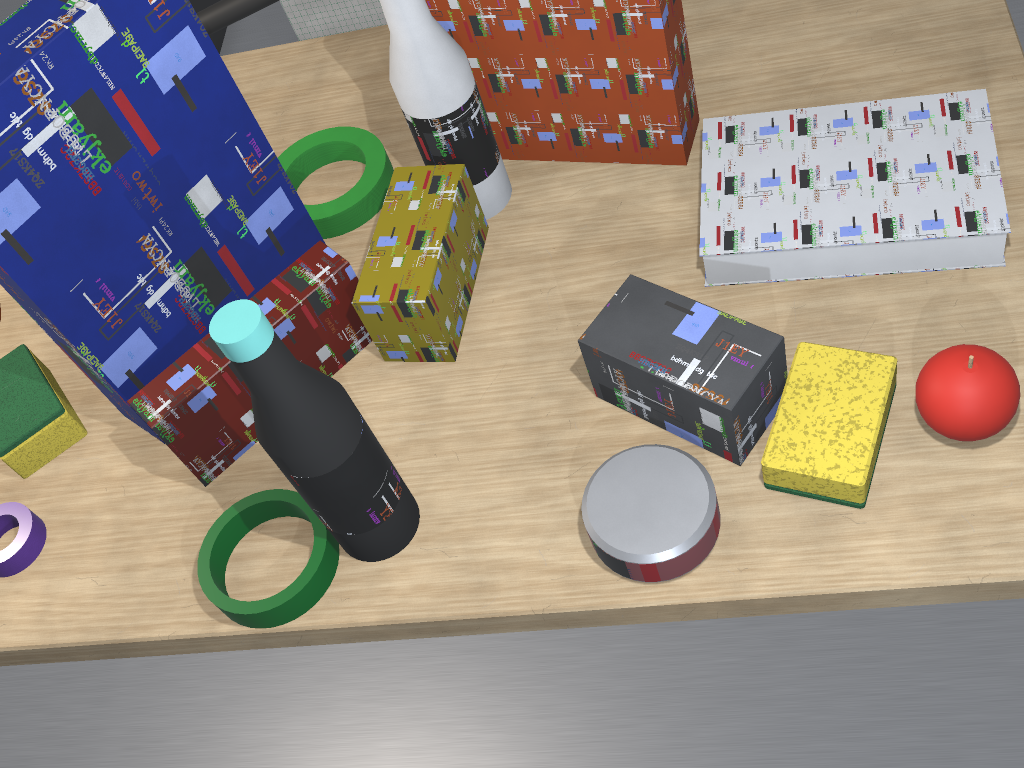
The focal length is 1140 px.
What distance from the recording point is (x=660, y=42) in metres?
0.822

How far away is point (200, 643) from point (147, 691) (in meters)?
0.960

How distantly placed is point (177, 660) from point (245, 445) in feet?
3.079

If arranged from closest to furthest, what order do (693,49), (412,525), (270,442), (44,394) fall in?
(270,442)
(412,525)
(44,394)
(693,49)

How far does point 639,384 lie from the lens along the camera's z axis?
0.751 m

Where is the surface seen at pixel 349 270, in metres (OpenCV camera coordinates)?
(-0.119, -0.083, 0.837)

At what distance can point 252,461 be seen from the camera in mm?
855

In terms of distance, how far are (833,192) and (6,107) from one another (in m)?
0.549

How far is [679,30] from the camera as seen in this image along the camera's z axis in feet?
2.799

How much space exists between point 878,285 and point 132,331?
531mm

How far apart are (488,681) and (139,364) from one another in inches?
33.49

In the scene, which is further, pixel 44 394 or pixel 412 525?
pixel 44 394

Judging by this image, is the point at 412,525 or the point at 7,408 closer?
the point at 412,525

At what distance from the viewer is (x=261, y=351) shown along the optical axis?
0.617 meters

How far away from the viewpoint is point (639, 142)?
911 millimetres

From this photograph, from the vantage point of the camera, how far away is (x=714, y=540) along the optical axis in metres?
0.717

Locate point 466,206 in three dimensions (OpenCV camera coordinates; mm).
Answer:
(-35, -137, 881)

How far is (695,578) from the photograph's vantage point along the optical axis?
2.345 feet

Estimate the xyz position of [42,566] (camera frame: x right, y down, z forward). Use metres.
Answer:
(-0.348, 0.135, 0.847)

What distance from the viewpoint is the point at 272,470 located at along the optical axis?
0.845m

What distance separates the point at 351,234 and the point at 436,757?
0.810 m

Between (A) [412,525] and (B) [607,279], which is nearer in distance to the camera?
(A) [412,525]

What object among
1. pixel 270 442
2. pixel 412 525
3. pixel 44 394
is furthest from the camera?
pixel 44 394
